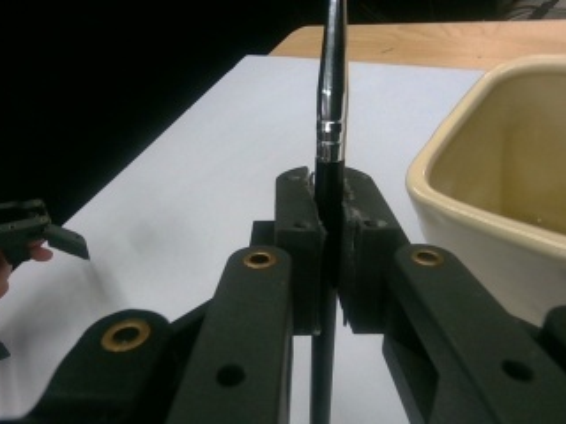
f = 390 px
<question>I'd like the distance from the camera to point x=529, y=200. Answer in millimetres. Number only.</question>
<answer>192</answer>
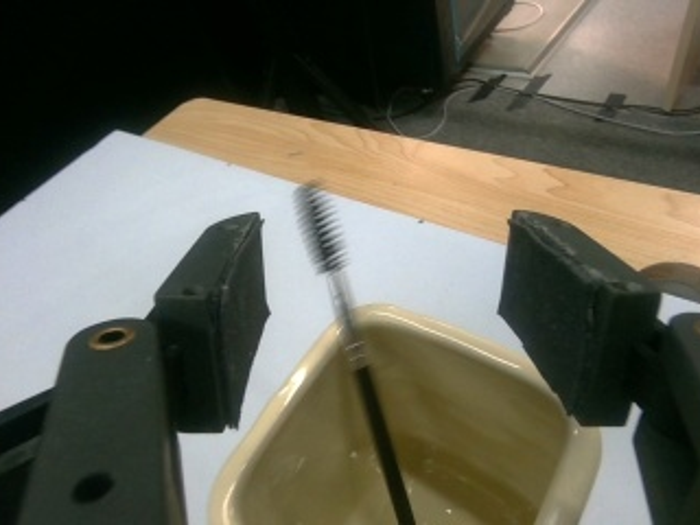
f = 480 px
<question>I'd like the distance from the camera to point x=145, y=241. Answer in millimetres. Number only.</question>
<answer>384</answer>
